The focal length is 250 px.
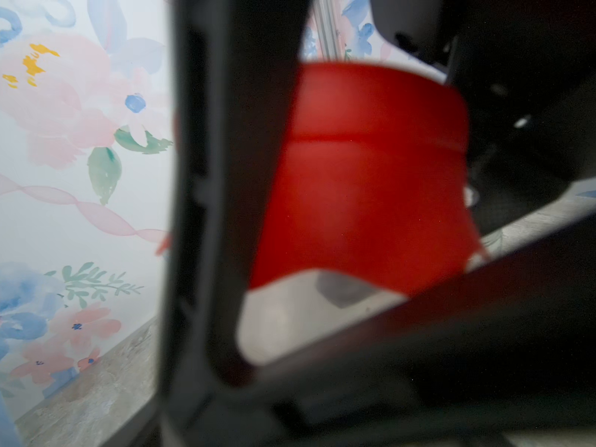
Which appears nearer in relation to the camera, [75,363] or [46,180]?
[46,180]

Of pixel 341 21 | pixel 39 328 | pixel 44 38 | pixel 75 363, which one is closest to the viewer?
pixel 44 38

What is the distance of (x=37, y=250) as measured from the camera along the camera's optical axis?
405 millimetres

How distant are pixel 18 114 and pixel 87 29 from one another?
154 millimetres

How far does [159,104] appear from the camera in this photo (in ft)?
1.542

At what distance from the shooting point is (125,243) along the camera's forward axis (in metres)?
0.476

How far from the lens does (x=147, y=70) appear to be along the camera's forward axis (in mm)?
451

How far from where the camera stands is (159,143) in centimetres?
48.1

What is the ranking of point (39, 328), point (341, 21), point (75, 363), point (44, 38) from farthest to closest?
point (341, 21) > point (75, 363) > point (39, 328) > point (44, 38)

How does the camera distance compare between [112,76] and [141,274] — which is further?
[141,274]

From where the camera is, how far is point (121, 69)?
16.92 inches

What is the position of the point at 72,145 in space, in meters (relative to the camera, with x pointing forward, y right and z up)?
(0.410, -0.355, 0.116)

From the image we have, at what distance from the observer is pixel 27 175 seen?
1.266 feet

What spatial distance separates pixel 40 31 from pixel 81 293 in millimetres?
376

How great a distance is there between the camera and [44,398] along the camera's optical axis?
0.432 m

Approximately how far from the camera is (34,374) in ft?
1.389

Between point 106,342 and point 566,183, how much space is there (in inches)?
25.06

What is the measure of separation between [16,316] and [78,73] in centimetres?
36.3

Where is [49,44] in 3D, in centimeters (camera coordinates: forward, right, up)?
(37.8, -35.7, 24.2)

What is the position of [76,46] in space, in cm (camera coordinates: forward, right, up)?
(39.4, -33.3, 25.0)

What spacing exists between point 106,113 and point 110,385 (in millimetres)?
410

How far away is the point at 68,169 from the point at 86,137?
0.182 ft

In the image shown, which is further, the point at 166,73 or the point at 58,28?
the point at 166,73
